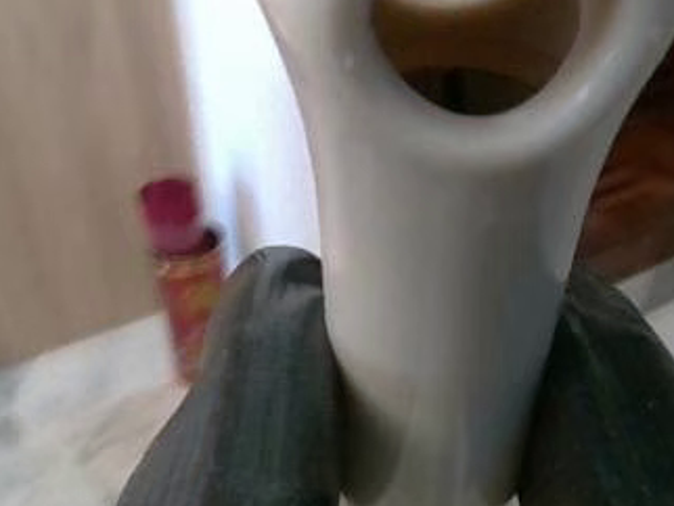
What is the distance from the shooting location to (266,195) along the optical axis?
40.62 inches

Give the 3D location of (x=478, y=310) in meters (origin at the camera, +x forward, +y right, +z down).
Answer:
(0.067, 0.011, 0.004)

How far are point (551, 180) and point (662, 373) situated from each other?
21 mm

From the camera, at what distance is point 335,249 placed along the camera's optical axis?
6.8cm

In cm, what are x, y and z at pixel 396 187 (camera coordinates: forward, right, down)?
(6.1, 0.4, -0.5)

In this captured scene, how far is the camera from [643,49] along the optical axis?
0.200 ft

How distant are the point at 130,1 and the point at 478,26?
1.100m

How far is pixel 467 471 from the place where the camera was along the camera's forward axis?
8.1 centimetres

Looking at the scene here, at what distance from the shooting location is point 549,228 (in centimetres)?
6.4

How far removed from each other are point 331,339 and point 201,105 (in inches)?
43.45

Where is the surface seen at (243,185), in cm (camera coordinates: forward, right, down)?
(108.9, -11.6, -8.7)

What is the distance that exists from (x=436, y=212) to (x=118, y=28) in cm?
111.5

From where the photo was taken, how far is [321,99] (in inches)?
2.42

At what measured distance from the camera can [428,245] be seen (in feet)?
0.208

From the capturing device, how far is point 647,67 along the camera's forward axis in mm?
62

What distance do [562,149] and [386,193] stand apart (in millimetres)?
13

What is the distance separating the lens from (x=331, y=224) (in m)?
0.066
